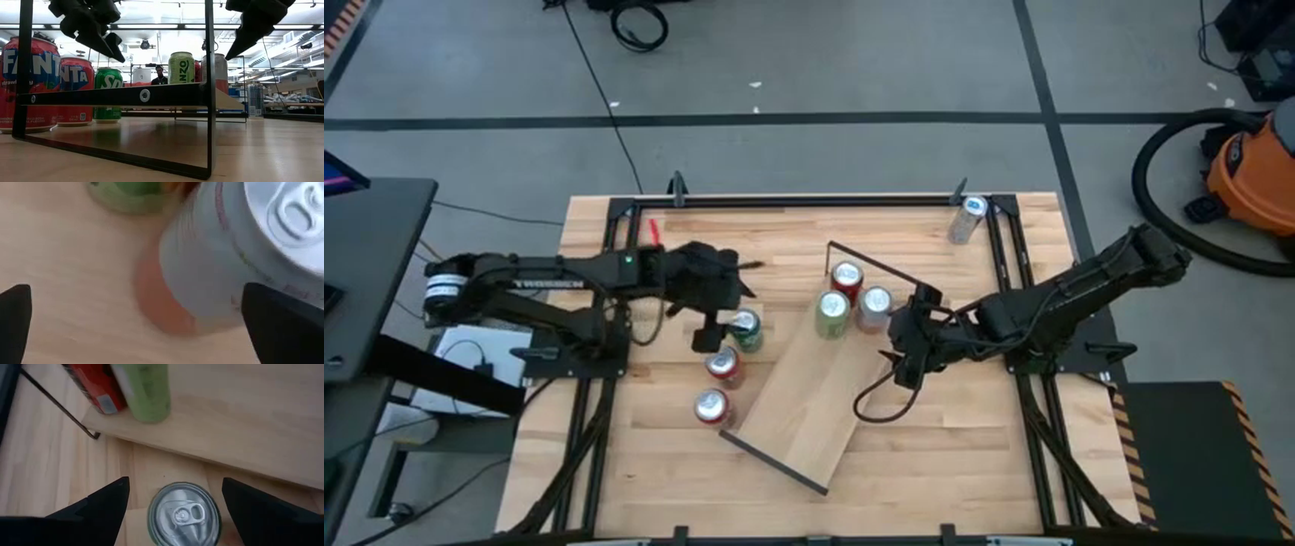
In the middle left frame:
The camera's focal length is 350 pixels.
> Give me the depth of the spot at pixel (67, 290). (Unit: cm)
Approx. 21.1 centimeters.
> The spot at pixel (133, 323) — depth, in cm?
Approx. 21.9 centimeters.
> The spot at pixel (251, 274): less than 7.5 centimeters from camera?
No.
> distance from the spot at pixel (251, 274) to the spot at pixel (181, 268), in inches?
Approx. 1.4 inches.
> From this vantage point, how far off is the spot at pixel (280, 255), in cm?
Approx. 11.0 centimeters.
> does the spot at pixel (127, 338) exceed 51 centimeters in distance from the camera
No.
